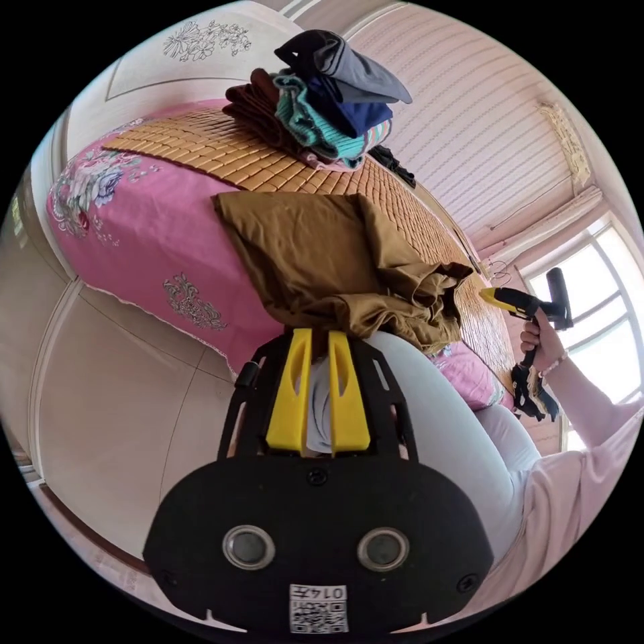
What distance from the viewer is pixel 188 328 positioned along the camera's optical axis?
0.957ft

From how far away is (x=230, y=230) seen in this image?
0.491ft

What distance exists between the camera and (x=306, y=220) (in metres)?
0.19

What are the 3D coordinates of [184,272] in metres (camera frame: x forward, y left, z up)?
(0.170, 0.156, 0.063)

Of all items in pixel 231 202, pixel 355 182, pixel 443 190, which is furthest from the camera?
pixel 443 190

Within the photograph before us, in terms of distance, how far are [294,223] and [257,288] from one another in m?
0.08

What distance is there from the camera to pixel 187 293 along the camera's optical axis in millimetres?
202

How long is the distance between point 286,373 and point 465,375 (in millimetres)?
404

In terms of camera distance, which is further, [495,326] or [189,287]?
[495,326]

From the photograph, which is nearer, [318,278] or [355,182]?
[318,278]

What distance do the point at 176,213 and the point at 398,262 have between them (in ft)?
0.85

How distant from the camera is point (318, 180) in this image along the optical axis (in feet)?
0.85

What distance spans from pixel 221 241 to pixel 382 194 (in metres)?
0.46

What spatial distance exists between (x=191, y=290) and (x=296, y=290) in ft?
0.48

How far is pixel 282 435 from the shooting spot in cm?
6.2

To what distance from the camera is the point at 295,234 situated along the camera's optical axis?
176 mm

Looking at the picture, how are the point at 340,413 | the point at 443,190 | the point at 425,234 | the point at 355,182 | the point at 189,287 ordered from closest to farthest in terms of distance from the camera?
1. the point at 340,413
2. the point at 189,287
3. the point at 355,182
4. the point at 425,234
5. the point at 443,190

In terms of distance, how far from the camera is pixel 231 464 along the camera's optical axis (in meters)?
0.05

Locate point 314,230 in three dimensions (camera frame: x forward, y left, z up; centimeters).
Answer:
(19.0, 1.2, 10.7)

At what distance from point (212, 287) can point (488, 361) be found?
2.138 ft

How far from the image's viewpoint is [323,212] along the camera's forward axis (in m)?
0.21

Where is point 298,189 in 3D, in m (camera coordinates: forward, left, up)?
(0.220, 0.037, 0.194)

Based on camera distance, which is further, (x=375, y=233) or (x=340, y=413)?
(x=375, y=233)
